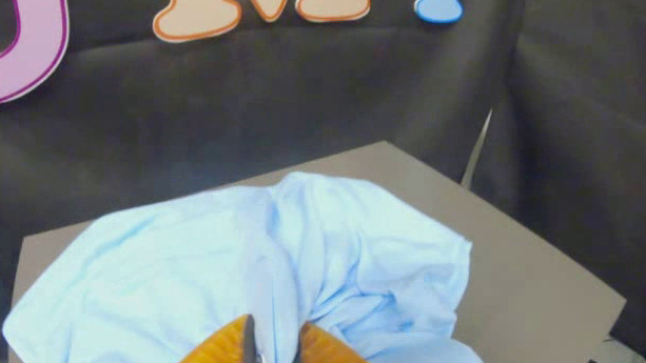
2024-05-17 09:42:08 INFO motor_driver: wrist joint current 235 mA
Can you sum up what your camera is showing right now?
A crumpled piece of fabric lies on a flat surface in front of a dark backdrop, with my gripper at the bottom of the view.

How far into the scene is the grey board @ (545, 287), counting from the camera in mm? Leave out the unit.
189

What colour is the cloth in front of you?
The cloth is light blue.

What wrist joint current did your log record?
235 mA.

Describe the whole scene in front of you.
My gripper's fingers reach in from the bottom edge, right by a rumpled cloth spread over a flat, angular surface. Behind it hangs a dark, slightly wrinkled backdrop. Parts of colourful cut-out shapes, which look like letters, run along the top.

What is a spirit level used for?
A spirit level is used to check whether a surface is perfectly horizontal or vertical.

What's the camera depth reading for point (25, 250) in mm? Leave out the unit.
194

